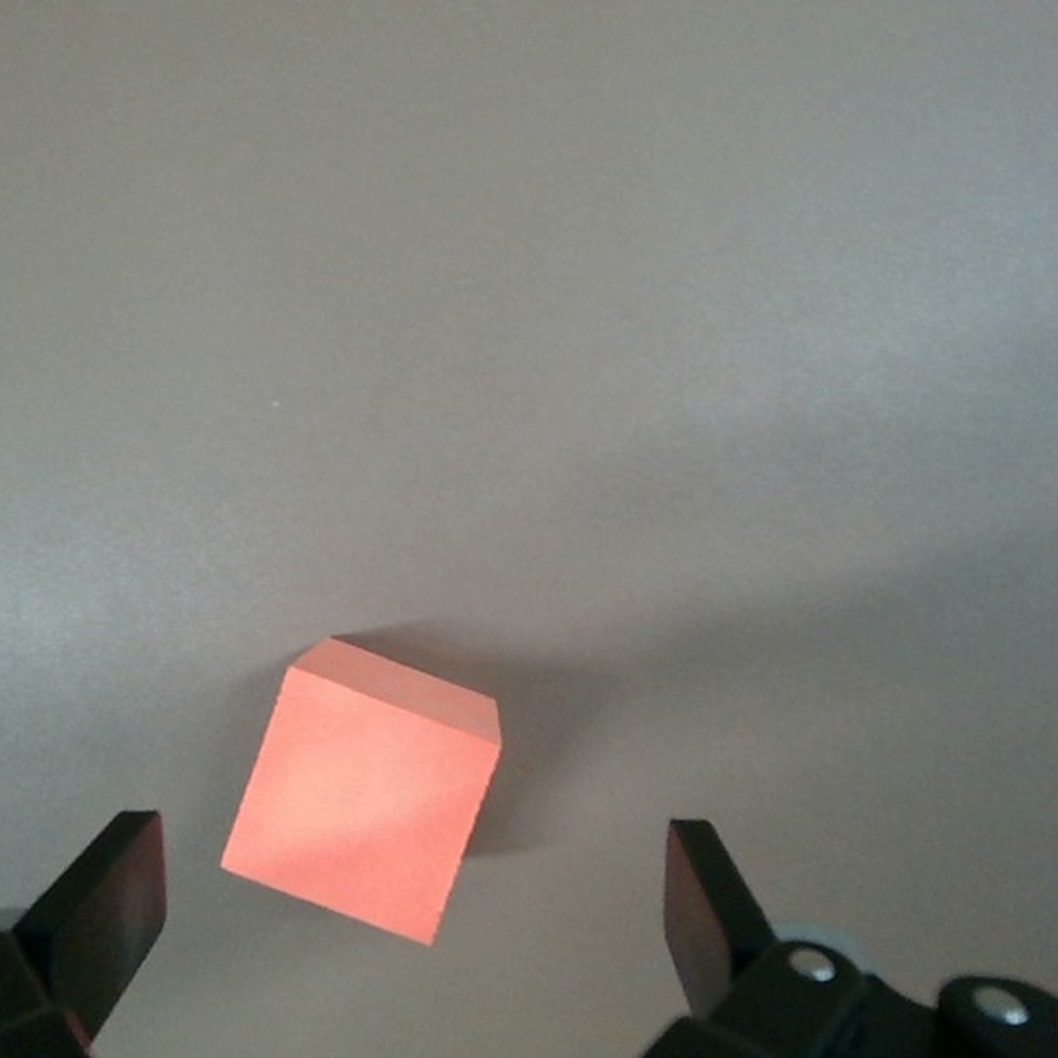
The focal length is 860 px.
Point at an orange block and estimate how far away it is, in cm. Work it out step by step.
Location: (362, 787)
Edge pixels: (261, 748), (474, 826)
Size in pixels = √((474 − 261)² + (826 − 748)²) = 227 px
True size ≈ 6.2 cm
Depth = focal length × true size ÷ size in pixels = 860 × 6.2 ÷ 227 = 23.5 cm
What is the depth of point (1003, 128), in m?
0.285
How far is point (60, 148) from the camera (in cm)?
29.1
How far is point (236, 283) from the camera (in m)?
0.291
